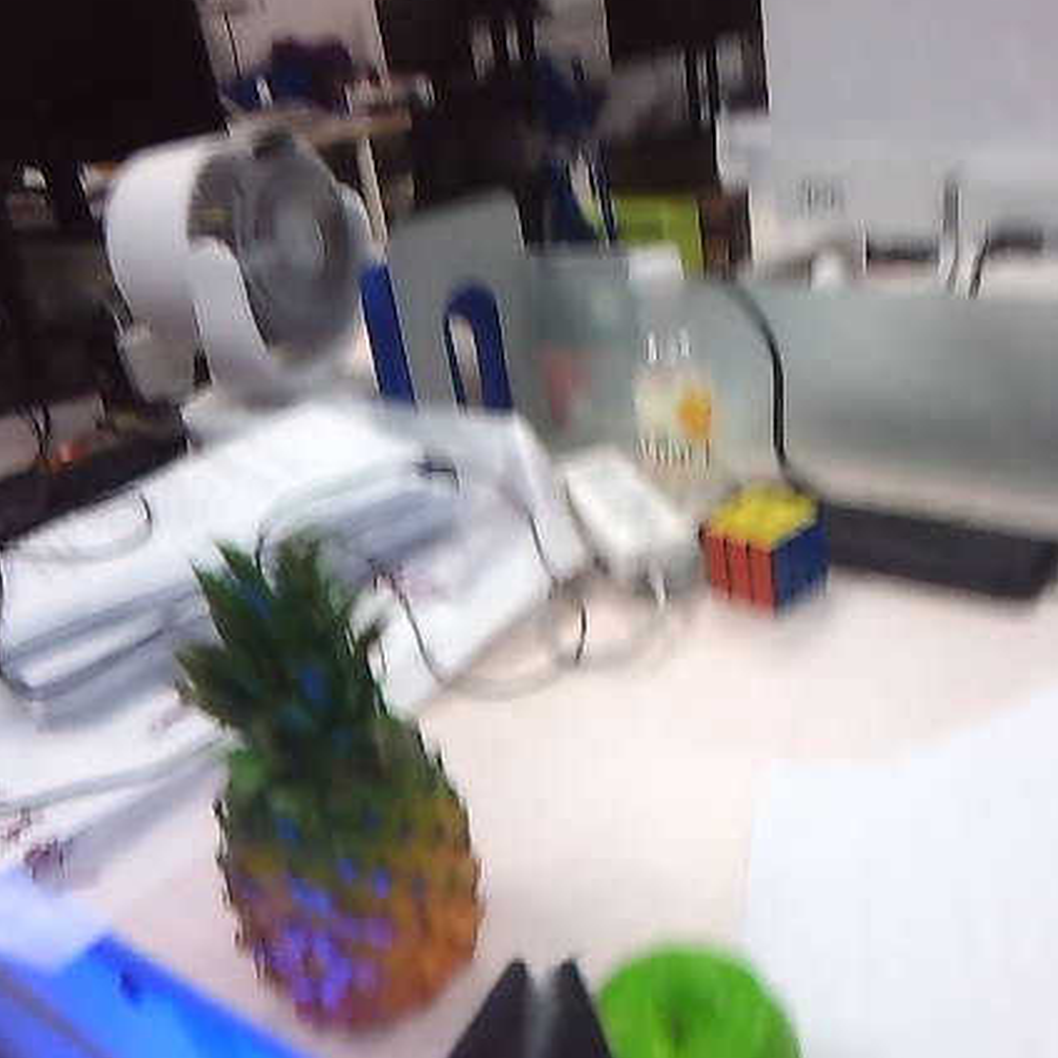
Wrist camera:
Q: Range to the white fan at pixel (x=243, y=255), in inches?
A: roughly 39.3 inches
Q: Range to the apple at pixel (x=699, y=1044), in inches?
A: roughly 14.8 inches
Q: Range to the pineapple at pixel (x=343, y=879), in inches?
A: roughly 17.3 inches
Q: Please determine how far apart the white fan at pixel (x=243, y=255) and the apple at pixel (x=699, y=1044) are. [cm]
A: roughly 83.4 centimetres
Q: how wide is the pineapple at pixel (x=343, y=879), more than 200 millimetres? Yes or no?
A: no
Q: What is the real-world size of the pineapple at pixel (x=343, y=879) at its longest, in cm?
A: roughly 20.7 centimetres
